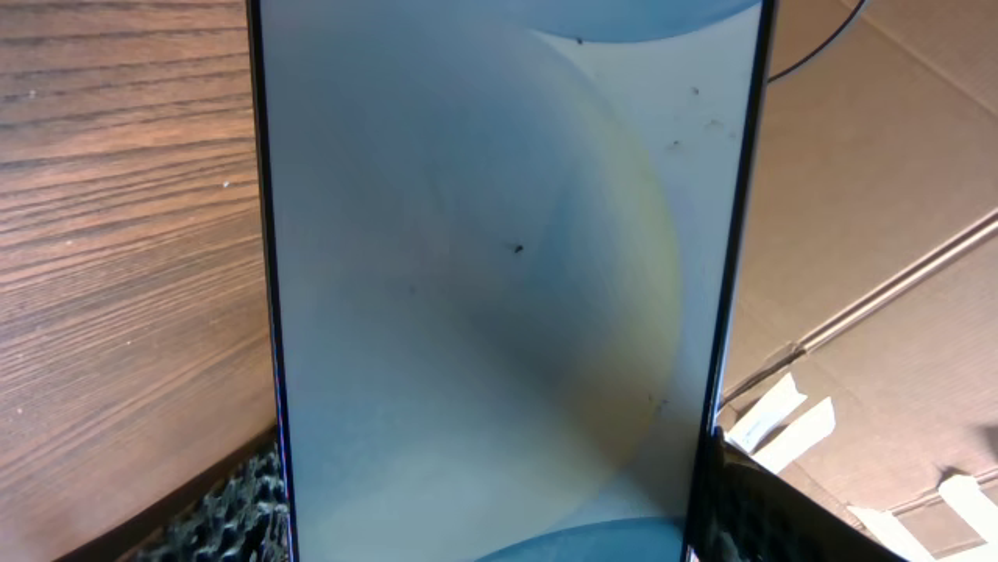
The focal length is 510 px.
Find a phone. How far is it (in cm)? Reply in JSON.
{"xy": [507, 139], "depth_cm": 7.3}
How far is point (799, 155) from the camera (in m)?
0.72
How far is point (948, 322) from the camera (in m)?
0.71
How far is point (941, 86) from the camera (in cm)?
62.1
